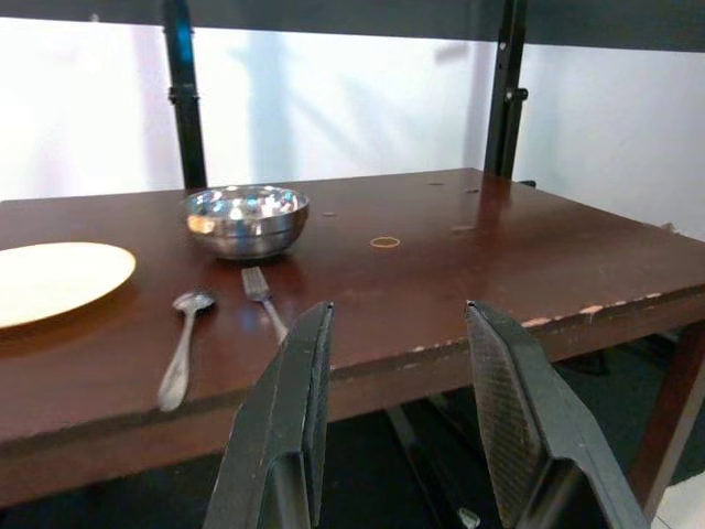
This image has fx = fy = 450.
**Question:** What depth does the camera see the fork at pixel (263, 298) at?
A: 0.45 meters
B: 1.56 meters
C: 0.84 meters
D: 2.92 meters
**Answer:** A: 0.45 meters

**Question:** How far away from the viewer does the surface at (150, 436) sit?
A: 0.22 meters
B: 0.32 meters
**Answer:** B: 0.32 meters

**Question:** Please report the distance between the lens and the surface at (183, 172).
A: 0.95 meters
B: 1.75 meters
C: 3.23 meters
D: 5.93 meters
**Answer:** A: 0.95 meters

